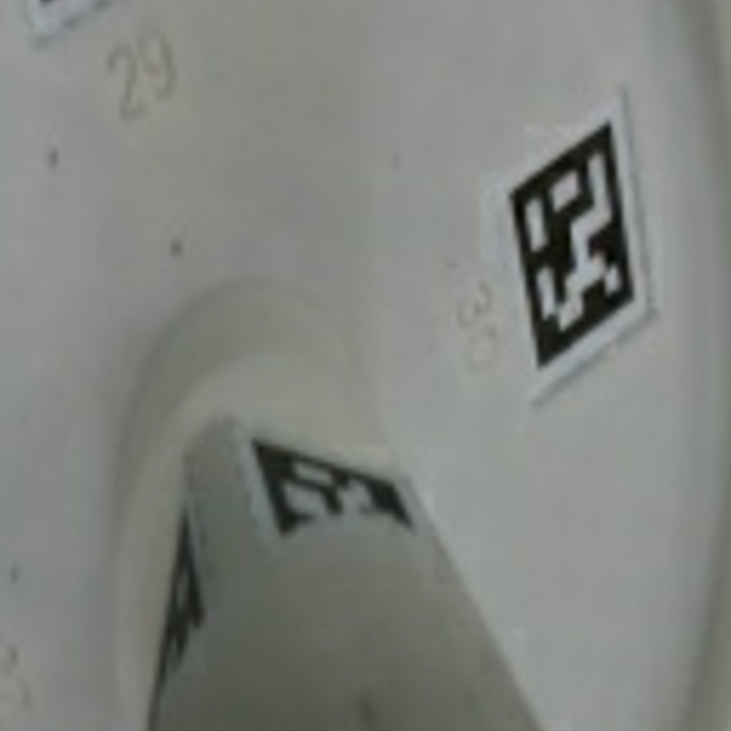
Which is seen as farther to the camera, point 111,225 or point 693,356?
point 693,356

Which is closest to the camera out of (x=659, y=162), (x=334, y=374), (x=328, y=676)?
(x=328, y=676)

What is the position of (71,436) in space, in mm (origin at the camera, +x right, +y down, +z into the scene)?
(-47, 7, 149)

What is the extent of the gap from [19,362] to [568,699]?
106mm

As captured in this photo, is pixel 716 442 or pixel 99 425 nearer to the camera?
pixel 99 425

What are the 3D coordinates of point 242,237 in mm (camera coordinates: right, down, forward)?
(-20, -12, 150)

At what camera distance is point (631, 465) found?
0.565 feet

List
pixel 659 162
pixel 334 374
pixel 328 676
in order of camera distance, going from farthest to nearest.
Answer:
pixel 659 162 → pixel 334 374 → pixel 328 676

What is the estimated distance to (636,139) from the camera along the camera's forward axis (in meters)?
0.162

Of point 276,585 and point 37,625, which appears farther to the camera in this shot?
point 37,625

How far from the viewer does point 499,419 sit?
0.541ft

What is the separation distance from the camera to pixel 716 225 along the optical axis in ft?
0.543

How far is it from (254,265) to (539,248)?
51 millimetres

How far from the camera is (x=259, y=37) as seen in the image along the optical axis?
146mm

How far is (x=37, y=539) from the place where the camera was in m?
0.150

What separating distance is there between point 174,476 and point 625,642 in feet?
0.315

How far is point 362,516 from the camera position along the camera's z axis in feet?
0.331

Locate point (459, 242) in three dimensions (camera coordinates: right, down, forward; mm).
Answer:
(17, -12, 158)

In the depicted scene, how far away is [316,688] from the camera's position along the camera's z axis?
0.259 feet

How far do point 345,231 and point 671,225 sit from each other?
0.202 ft

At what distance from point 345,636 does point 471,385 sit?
83 mm

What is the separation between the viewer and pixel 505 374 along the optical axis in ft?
0.537

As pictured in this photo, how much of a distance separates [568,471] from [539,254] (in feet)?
0.082
